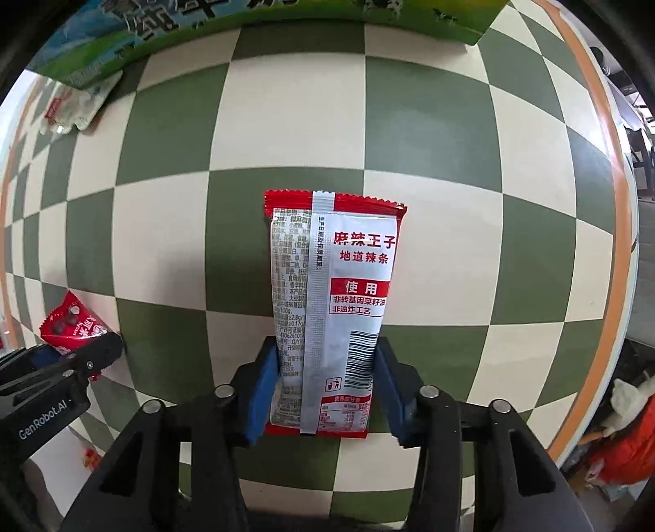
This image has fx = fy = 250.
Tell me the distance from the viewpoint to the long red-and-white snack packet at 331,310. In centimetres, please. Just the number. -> 11.4
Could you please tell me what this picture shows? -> A black robotic gripper is positioned around a packaged snack lying on a checkered surface, with a few other packages near the edges.
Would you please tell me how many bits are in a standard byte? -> Eight bits
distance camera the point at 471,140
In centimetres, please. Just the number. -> 12.6
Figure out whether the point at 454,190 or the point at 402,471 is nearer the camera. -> point at 454,190
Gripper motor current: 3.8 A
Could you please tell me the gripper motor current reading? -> The gripper motor current is 3.8 A.
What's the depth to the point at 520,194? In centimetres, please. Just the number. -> 13.0
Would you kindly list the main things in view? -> Gripper, snack packets, checkered tabletop, colorful package
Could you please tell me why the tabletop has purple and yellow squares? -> Its squares are actually green and cream.
